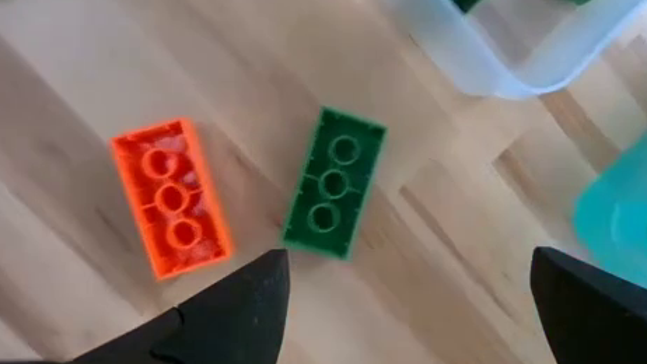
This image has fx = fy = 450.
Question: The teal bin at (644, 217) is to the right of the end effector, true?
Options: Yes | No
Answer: Yes

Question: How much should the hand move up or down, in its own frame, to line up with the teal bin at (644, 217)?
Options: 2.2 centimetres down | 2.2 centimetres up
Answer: 2.2 centimetres down

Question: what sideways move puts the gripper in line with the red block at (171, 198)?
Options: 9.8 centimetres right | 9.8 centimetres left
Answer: 9.8 centimetres left

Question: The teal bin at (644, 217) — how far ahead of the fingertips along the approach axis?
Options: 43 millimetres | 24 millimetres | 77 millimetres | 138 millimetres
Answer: 77 millimetres

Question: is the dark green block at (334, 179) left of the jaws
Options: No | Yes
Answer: Yes

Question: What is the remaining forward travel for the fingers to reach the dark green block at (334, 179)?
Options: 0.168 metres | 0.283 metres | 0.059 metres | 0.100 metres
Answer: 0.100 metres

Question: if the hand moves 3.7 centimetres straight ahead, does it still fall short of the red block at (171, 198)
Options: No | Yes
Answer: Yes

